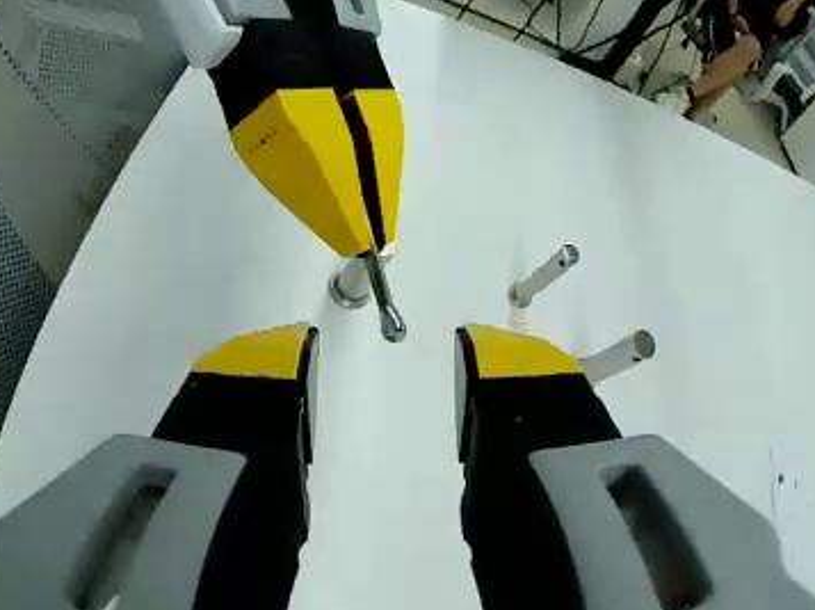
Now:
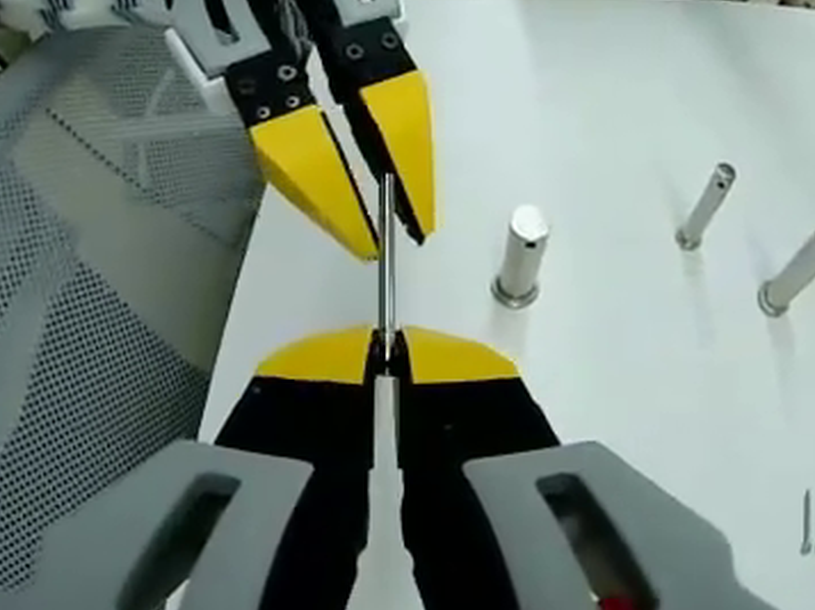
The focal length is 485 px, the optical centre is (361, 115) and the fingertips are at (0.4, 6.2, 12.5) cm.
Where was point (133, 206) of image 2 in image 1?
[19, 98]
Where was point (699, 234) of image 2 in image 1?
[530, 296]
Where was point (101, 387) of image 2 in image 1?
out of view
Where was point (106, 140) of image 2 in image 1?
[10, 26]
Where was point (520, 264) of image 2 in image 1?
[361, 273]
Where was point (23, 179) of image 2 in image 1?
out of view
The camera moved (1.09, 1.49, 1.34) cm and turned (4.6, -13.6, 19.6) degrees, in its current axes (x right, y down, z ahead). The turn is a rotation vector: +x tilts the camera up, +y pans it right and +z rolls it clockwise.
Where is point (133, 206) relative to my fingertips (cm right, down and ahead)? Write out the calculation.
In image 1: (19, 98)
Lens distortion: too large to triangulate
Depth ≈ 28.1 cm
Right of the camera ≈ -14.5 cm
Down from the camera ≈ 5.8 cm
From the fingertips = (right, down, depth) - fingertips = (-14.5, 5.8, 28.1) - (0.4, 6.2, 12.5) = (-14.9, -0.4, 15.6) cm
If I closed now, would that point be between the fingertips? no
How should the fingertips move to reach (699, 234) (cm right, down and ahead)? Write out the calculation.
In image 1: (530, 296)
Lens distortion: too large to triangulate
Depth ≈ 23.3 cm
Right of the camera ≈ 20.3 cm
Down from the camera ≈ 7.1 cm
From the fingertips = (right, down, depth) - fingertips = (20.3, 7.1, 23.3) - (0.4, 6.2, 12.5) = (19.9, 0.9, 10.8) cm
If I closed now, would that point be between the fingertips? no
